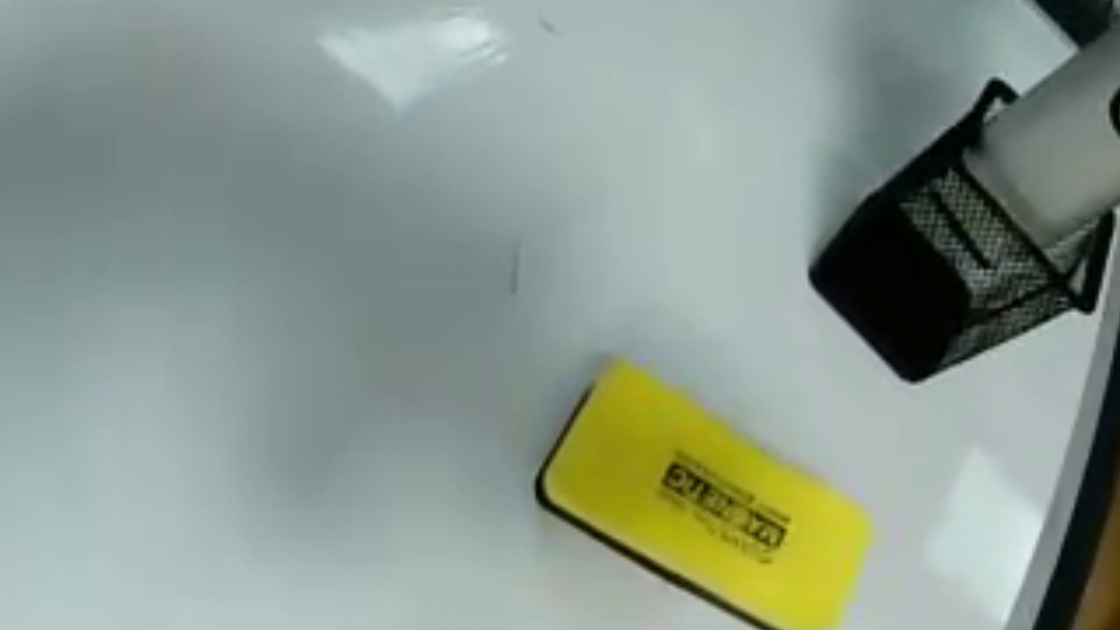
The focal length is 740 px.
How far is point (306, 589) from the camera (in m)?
0.200
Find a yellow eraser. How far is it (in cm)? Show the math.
Pixel: (645, 470)
Edge pixels: (670, 580), (751, 441)
Span in pixels = sqrt((751 - 670)^2 + (580 - 441)^2) = 161 px
Real span ≈ 5.1 cm
Depth = focal length * real span / span in pixels = 740 * 5.1 / 161 = 23.4 cm
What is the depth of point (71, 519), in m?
0.176
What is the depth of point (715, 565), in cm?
21.8
